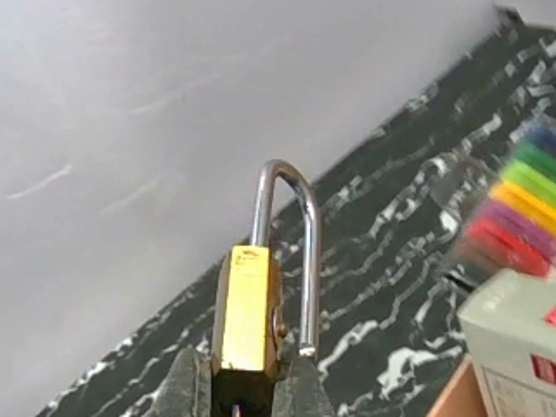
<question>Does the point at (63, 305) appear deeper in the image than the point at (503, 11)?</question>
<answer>No</answer>
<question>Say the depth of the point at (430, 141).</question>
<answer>Around 0.667 metres</answer>
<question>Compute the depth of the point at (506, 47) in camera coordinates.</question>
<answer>Around 0.722 metres</answer>
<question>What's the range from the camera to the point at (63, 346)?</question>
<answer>Around 0.706 metres</answer>
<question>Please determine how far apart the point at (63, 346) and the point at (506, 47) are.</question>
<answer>Around 0.506 metres</answer>
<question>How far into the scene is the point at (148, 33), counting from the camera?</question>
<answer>Around 0.664 metres</answer>
